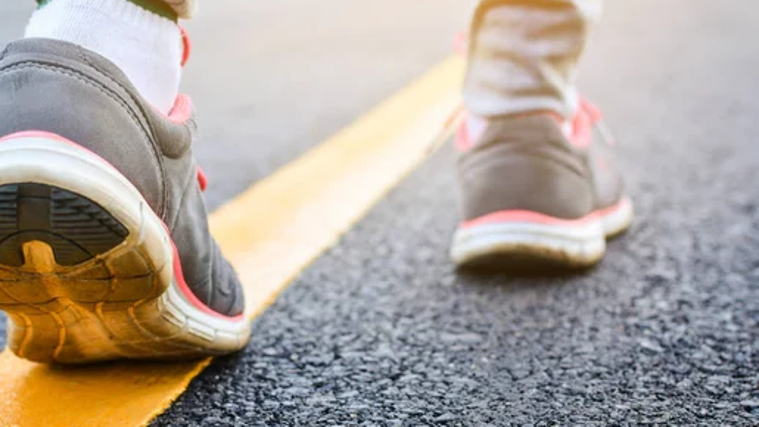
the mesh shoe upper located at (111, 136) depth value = 24 in
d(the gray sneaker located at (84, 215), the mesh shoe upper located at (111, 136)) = 2 in
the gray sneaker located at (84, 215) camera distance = 22 in
